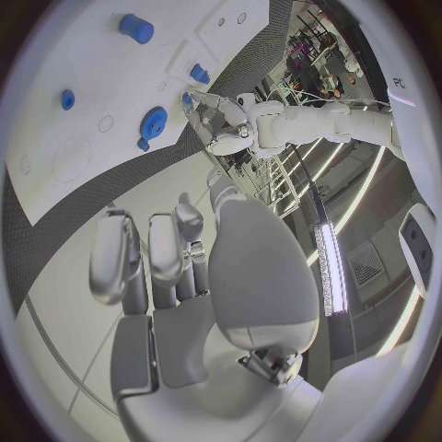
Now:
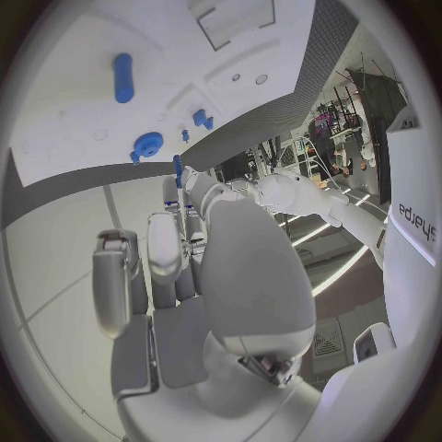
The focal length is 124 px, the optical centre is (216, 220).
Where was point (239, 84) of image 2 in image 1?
[225, 28]
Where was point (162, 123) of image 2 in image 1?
[163, 93]
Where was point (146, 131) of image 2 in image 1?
[150, 107]
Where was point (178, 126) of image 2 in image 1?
[178, 91]
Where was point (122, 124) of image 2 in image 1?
[126, 104]
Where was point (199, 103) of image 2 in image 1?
[194, 58]
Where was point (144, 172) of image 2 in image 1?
[153, 166]
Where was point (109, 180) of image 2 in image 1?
[121, 187]
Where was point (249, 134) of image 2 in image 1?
[239, 85]
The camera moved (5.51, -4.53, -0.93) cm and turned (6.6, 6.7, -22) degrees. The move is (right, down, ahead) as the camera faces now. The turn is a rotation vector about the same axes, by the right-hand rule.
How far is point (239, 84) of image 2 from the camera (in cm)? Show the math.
Match in image 1: (225, 28)
Lens distortion: too large to triangulate
Estimated depth ≈ 15.0 cm
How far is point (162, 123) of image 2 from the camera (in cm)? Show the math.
Match in image 1: (163, 93)
Lens distortion: too large to triangulate
Estimated depth ≈ 18.7 cm
